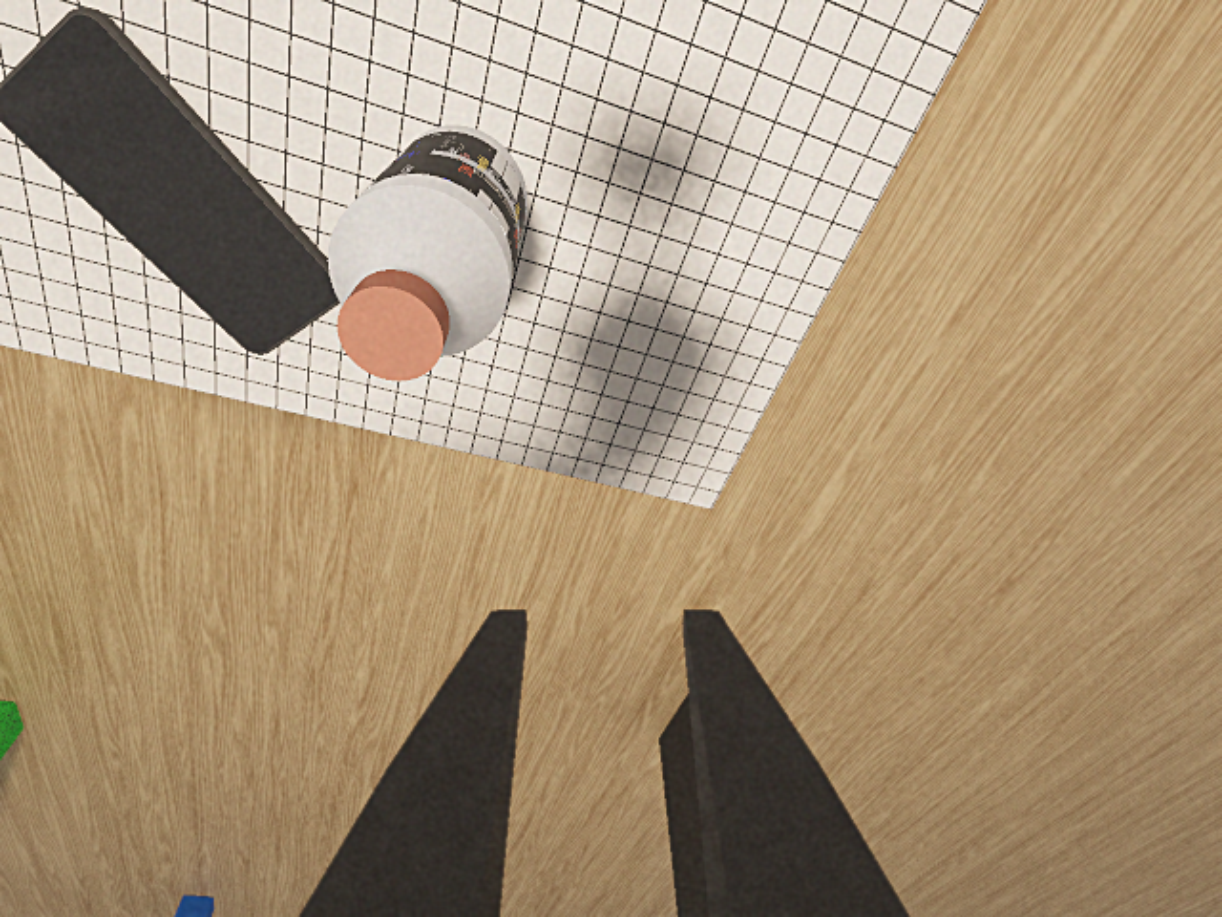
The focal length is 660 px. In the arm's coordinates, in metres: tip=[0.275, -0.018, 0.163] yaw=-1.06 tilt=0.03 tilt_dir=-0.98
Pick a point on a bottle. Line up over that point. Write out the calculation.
Bottle: at (428, 253)
Going straight down, the gripper lands at: (585, 177)
Error right in the picture: about -0.050 m
Error up in the picture: about 0.007 m (as if seen from straight overhead; perspective puts the point's pixel below the landing spot)
Picture right, in the arm's axes = (cos(yaw), sin(yaw)) = (cos(-1.06), sin(-1.06)) = (0.489, -0.872)
Picture up, in the arm's axes = (-sin(yaw), cos(yaw)) = (0.872, 0.489)
Move = error right * picture right + error up * picture up = -0.050 * (0.489, -0.872) + 0.007 * (0.872, 0.489) = (-0.018, 0.047) m
Target = tip + move = (0.275, -0.018) + (-0.018, 0.047) = (0.257, 0.029) m
Distance to move = sqrt((-0.018)^2 + 0.047^2) = 0.050 m
Already lined up (within 0.02 m)? 0.050 >= 0.02, so no
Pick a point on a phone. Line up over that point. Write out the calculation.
Phone: at (165, 180)
Going straight down, the gripper lands at: (585, 177)
Error right in the picture: about -0.188 m
Error up in the picture: about 0.001 m
Picture right, in the arm's axes = (cos(yaw), sin(yaw)) = (cos(-1.06), sin(-1.06)) = (0.489, -0.872)
Picture up, in the arm's axes = (-sin(yaw), cos(yaw)) = (0.872, 0.489)
Move = error right * picture right + error up * picture up = -0.188 * (0.489, -0.872) + 0.001 * (0.872, 0.489) = (-0.091, 0.164) m
Target = tip + move = (0.275, -0.018) + (-0.091, 0.164) = (0.184, 0.146) m
Distance to move = sqrt((-0.091)^2 + 0.164^2) = 0.188 m
Already lined up (within 0.02 m)? 0.188 >= 0.02, so no
